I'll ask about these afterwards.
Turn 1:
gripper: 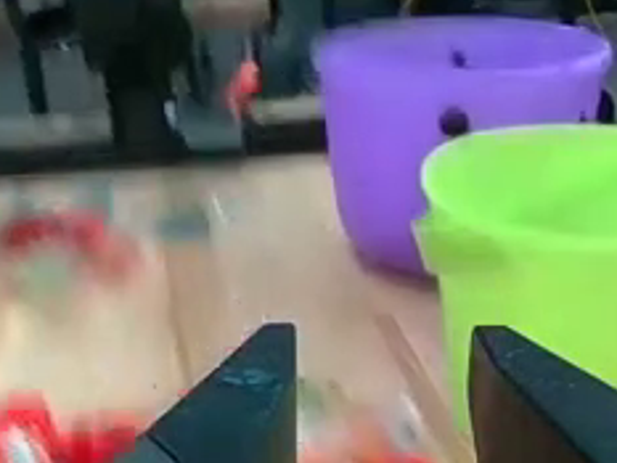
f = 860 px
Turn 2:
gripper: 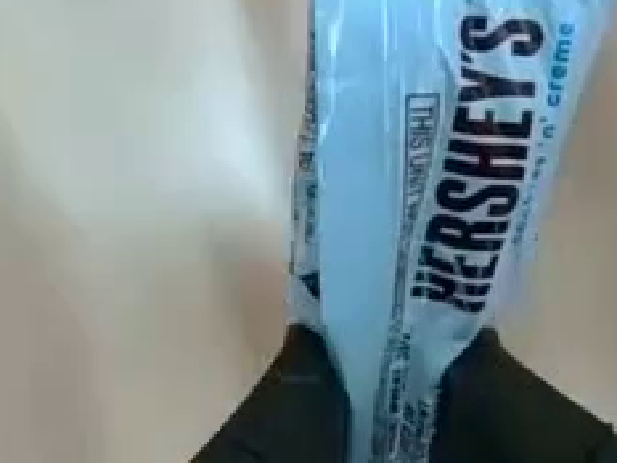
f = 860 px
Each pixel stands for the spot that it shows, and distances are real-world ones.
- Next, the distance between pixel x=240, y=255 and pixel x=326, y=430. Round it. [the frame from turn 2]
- 4 inches
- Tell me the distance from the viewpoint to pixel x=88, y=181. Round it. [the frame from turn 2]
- 7 inches
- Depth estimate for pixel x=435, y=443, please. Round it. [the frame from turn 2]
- 4 inches
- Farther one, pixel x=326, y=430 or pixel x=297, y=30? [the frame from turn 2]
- pixel x=297, y=30
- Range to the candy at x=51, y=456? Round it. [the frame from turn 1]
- 14 inches
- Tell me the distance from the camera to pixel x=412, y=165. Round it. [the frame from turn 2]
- 3 inches
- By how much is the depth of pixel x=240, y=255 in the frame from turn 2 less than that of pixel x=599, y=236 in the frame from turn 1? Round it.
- 10 inches
